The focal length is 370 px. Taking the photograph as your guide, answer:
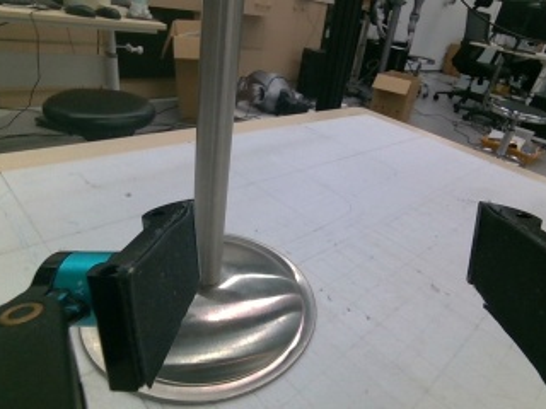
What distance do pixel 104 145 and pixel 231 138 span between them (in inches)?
11.94

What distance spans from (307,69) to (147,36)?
1.380 m

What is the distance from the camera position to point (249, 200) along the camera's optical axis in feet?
1.229

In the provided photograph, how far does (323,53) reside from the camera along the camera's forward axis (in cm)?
308.1

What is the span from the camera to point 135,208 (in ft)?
1.105

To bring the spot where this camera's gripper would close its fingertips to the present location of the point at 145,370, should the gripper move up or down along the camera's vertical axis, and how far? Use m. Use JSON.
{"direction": "down", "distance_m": 0.024}

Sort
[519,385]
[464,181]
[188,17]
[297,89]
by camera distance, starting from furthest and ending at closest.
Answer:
[297,89] > [188,17] > [464,181] > [519,385]

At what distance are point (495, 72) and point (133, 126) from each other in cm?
352.7

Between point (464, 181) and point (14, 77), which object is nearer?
point (464, 181)

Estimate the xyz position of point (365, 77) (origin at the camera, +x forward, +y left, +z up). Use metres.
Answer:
(3.630, -0.931, 1.268)

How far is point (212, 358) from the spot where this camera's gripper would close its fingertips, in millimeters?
132

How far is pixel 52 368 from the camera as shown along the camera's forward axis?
0.160ft

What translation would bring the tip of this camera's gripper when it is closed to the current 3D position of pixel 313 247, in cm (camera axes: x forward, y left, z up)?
(20.4, -1.7, -3.0)

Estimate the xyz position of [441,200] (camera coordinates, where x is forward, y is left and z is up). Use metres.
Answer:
(0.429, -0.201, 0.005)

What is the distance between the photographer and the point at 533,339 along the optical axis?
7.5cm

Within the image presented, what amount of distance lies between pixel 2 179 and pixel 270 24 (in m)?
2.952

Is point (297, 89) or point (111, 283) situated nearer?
point (111, 283)

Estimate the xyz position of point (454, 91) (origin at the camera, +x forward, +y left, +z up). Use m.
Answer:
(3.688, -1.879, 1.173)

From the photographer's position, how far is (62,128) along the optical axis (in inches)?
44.11

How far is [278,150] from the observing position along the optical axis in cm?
49.7

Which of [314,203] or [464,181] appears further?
[464,181]

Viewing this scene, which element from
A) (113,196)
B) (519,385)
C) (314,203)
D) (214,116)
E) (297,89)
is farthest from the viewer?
(297,89)

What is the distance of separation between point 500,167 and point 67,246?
0.588 m

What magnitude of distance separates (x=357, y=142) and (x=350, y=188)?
166 mm

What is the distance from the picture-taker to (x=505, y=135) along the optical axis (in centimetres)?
215.6

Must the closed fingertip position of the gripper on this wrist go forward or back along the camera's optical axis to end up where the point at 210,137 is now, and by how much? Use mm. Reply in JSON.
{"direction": "forward", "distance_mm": 77}

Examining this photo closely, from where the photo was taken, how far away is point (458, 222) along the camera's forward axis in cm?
38.7
